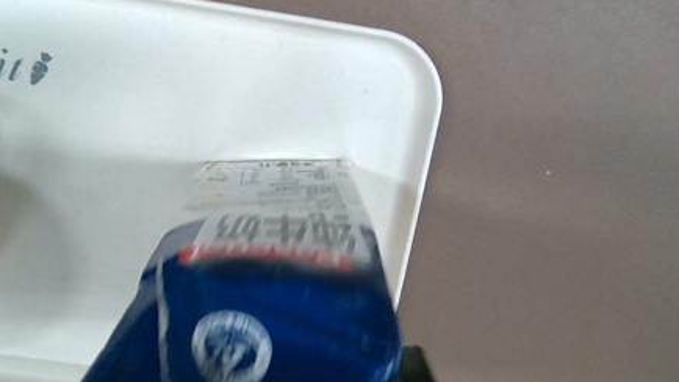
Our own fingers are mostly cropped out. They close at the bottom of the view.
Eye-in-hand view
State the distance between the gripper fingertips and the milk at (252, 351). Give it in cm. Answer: roughly 4.0 cm
